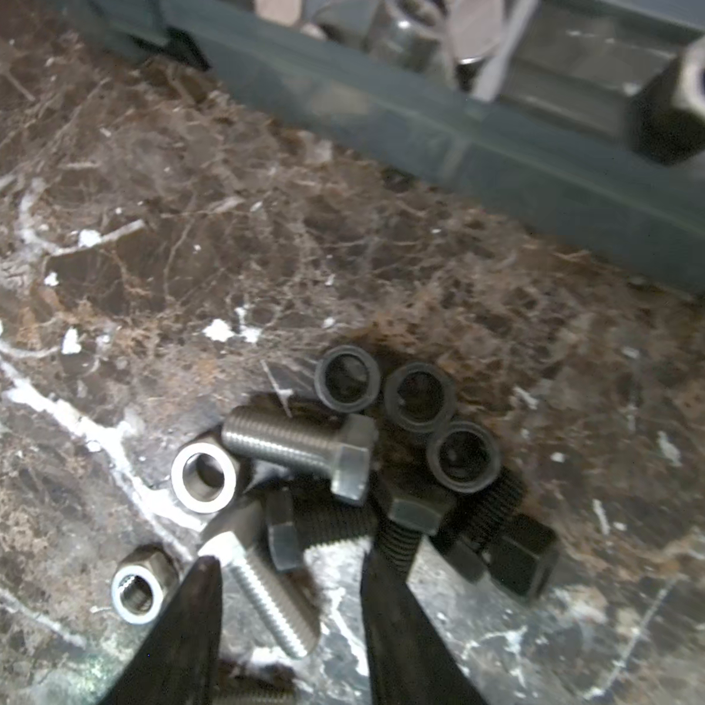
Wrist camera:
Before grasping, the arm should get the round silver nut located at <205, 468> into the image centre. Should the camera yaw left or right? left
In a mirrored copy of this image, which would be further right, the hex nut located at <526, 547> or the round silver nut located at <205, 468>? the round silver nut
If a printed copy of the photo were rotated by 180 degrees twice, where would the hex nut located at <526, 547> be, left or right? right
